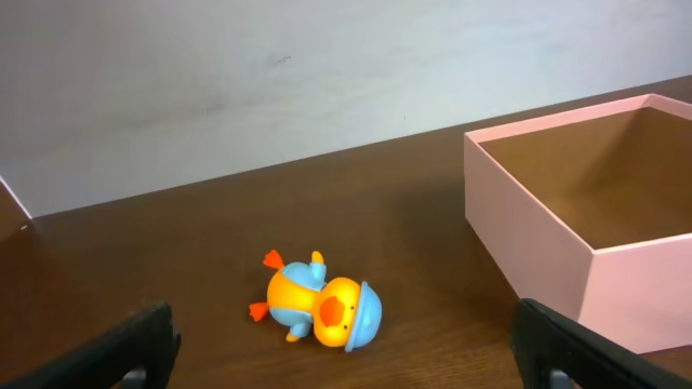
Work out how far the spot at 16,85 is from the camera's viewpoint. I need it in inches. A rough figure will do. 21 inches.
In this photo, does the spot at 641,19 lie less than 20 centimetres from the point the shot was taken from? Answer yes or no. No.
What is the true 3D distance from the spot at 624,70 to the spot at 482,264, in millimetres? 533 millimetres.
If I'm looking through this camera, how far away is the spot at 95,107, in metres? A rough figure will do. 0.55 metres.
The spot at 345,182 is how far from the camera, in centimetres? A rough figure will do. 52 centimetres.
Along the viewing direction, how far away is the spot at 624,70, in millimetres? 606 millimetres.
